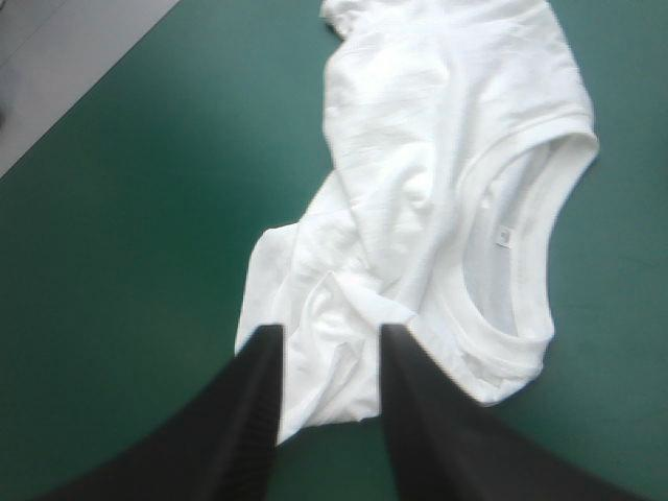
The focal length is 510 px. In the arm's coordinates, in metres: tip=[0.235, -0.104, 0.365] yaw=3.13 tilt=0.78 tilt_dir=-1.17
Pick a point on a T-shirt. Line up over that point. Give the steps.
T-shirt: pixel (449, 156)
Going straight down, the gripper lands at: (479, 386)
Offset right in the picture ≈ -0.002 m
Offset up in the picture ≈ 0.177 m
Picture right, in the arm's axes = (cos(yaw), sin(yaw)) = (cos(3.13), sin(3.13)) = (-1.000, 0.012)
Picture up, in the arm's axes = (-sin(yaw), cos(yaw)) = (-0.012, -1.000)
Move = offset right × picture right + offset up × picture up = -0.002 × (-1.000, 0.012) + 0.177 × (-0.012, -1.000) = (0.000, -0.177) m
New position = tip + move = (0.235, -0.104) + (0.000, -0.177) = (0.235, -0.281) m
Length of the move = √(0.000² + (-0.177)²) = 0.177 m
Already lined up (within 0.02 m)? 0.177 ≥ 0.02, so no
